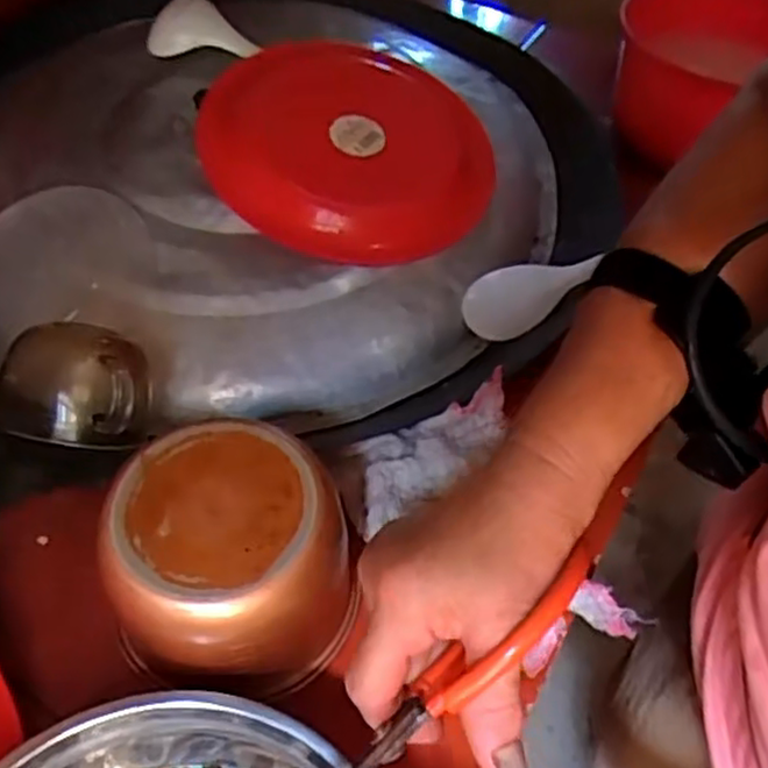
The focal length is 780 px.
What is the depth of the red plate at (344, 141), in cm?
69.1
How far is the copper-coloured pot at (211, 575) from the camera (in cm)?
42.1
